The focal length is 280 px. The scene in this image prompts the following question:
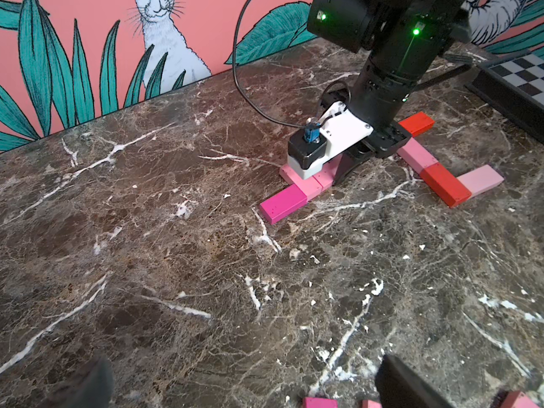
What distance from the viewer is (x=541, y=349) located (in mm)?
323

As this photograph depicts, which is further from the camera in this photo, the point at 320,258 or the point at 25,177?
the point at 25,177

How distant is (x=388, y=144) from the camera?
327 millimetres

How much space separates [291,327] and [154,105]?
420mm

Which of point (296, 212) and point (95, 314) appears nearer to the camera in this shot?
point (95, 314)

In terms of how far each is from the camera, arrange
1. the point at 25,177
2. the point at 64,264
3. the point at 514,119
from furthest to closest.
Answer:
the point at 514,119 → the point at 25,177 → the point at 64,264

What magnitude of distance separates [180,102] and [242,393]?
1.450 feet

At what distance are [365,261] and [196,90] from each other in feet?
1.33

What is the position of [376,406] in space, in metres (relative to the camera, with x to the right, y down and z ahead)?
(0.093, 0.172, 0.265)

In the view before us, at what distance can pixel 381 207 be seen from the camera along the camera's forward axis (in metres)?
0.41

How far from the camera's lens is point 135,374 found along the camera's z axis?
0.27 m

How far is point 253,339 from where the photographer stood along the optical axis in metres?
0.30

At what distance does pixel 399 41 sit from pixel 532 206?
1.051 ft

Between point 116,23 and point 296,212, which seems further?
point 116,23

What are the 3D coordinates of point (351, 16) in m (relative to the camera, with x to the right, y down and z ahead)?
(0.072, -0.162, 0.275)

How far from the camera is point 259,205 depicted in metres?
0.38

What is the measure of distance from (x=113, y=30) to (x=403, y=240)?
52.5 centimetres

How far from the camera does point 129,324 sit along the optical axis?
29.4 centimetres

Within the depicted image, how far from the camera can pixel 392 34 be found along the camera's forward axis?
0.913 ft

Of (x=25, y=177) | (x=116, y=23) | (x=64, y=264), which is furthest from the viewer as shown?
(x=116, y=23)

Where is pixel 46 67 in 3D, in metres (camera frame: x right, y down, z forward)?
(-0.352, -0.199, 0.411)

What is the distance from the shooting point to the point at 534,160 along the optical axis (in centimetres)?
48.2

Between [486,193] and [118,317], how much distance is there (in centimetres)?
51.2
